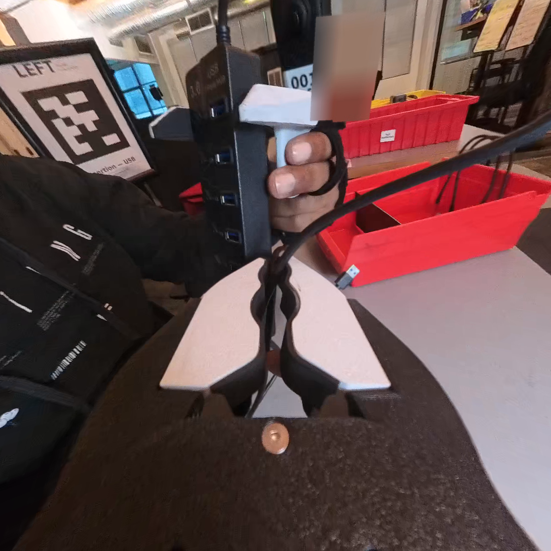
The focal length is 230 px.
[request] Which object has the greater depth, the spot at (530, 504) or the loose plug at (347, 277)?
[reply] The loose plug at (347, 277), it's more distant.
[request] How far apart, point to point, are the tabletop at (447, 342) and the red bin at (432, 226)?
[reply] approx 0.151 m
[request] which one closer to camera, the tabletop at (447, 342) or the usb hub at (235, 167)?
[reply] The usb hub is the nearer one.
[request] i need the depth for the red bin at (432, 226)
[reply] Close to 0.312 m.
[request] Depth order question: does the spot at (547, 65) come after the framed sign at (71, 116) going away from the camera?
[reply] Yes
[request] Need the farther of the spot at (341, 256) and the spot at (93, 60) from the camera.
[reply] The spot at (93, 60) is farther.
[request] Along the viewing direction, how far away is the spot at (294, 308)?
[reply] 0.092 m, roughly.
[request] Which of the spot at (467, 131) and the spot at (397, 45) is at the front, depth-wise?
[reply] I'd say the spot at (467, 131).
